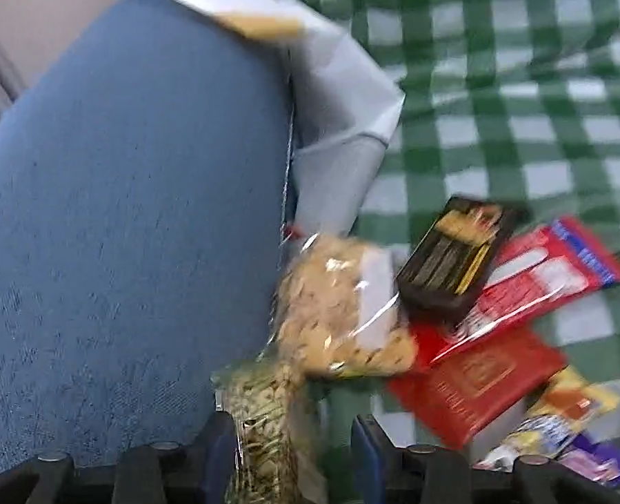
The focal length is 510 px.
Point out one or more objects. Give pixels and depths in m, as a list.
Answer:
- snacks [481,330]: 0.256 m
- seed bag [270,461]: 0.167 m

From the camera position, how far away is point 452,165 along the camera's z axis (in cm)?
35.8

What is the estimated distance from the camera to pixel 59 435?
0.130 m

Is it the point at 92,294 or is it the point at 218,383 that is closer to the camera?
the point at 92,294

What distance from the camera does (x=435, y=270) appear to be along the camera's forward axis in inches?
10.85

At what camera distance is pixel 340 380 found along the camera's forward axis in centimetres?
25.0

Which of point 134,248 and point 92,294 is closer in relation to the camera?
point 92,294

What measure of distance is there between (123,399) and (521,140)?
0.327m

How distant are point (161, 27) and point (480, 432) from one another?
1.001 ft

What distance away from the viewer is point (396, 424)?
0.248 meters

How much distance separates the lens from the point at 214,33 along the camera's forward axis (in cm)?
31.4

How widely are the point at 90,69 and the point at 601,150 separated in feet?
1.160

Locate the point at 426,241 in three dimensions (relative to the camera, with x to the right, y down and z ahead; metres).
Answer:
(0.068, -0.006, 0.296)

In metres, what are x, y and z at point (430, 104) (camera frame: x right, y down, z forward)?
(0.100, -0.125, 0.412)

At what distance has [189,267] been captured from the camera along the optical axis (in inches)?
7.95

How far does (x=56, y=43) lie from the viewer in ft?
2.263

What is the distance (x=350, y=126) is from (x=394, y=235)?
8.4cm

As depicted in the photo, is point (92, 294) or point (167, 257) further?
point (167, 257)
